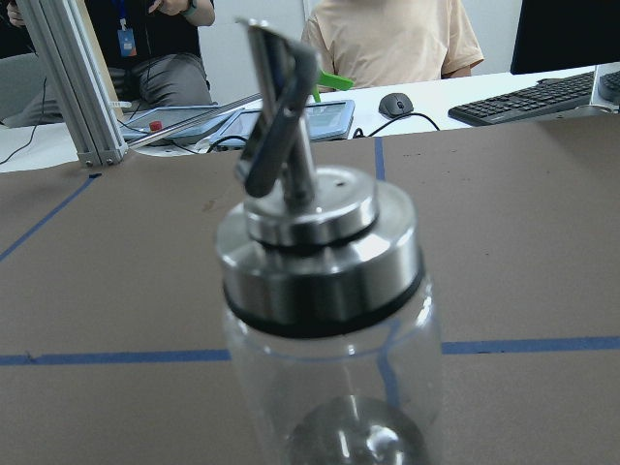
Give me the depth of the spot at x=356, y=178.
~11.6 centimetres
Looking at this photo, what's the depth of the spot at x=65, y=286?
~40.5 centimetres
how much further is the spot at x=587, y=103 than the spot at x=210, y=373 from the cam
~61.4 centimetres
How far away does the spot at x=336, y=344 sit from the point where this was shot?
~10.8 centimetres
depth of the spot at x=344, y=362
~11.2 centimetres
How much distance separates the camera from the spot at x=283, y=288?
~10.2 centimetres
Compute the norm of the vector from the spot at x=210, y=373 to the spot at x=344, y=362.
~20.4 centimetres
